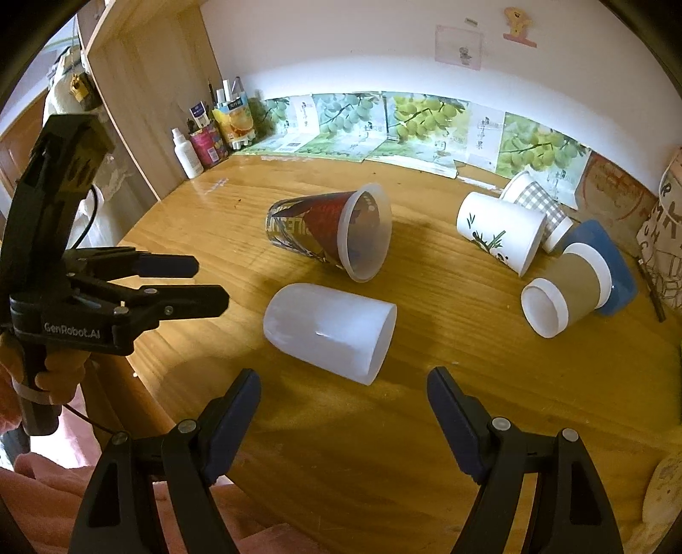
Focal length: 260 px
Prompt: Depth estimate for the frosted white translucent plastic cup at (x=330, y=330), please. Answer in millimetres.
Response: 170 millimeters

Prompt: How far away does the round wooden table at (x=426, y=426) sit from the point where this was shot (millimetres)?
Response: 176 millimeters

Prompt: Along the viewing direction, how far away is the brown sleeved cup at (x=564, y=292) (millimetres)?
Response: 158 millimeters

Prompt: what is distance of the point at (x=254, y=281) to the camera
Answer in millimetres.
Response: 276 millimeters

Prompt: Tell me the distance from the viewpoint to the point at (x=243, y=475). Answer in millimetres.
Response: 169 millimeters

Prompt: Who's farther from the camera here, the bamboo sprig at (x=497, y=238) or the point at (x=439, y=517)?
Response: The bamboo sprig at (x=497, y=238)

Prompt: The checked cup at (x=539, y=204) — depth (millimetres)?
Response: 213 millimeters

Prompt: If I'm looking through this camera, how far away is the point at (x=359, y=445) (millimetres)?
Response: 176 millimeters

